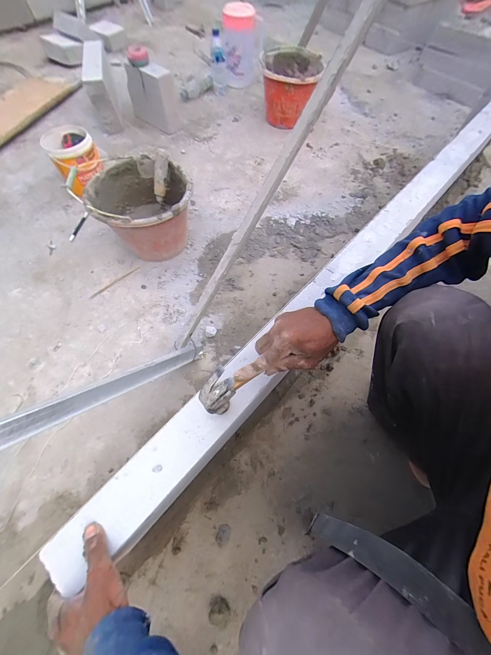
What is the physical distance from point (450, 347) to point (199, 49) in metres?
2.41

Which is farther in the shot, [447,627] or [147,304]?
[147,304]

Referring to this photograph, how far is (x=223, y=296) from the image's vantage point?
0.77 m

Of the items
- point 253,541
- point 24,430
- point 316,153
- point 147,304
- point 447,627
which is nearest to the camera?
point 447,627

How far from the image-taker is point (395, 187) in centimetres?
103.6

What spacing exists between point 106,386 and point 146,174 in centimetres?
68.2

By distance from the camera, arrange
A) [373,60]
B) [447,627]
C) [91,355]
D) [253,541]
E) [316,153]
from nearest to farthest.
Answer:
[447,627], [253,541], [91,355], [316,153], [373,60]

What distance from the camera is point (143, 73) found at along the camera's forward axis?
3.371 ft

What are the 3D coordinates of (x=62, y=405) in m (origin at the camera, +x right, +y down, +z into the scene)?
(-0.257, 0.109, 0.356)

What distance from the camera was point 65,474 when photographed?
0.56 m

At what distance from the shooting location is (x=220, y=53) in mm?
1226

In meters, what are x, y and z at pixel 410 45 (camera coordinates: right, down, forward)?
(1.134, -1.944, 1.745)

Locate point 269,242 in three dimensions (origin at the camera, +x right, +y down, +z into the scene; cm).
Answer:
(8.5, -29.6, 88.3)

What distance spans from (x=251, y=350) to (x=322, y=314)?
16.0 centimetres

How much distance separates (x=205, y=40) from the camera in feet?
5.58

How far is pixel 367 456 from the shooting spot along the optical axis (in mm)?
581

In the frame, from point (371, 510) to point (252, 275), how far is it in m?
0.66

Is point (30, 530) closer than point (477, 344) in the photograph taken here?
No

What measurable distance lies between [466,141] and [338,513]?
1.13 m

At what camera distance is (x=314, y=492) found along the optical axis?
1.783ft

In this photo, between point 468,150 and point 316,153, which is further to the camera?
point 316,153

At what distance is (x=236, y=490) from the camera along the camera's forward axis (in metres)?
0.55

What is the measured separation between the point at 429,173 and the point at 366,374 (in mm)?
590
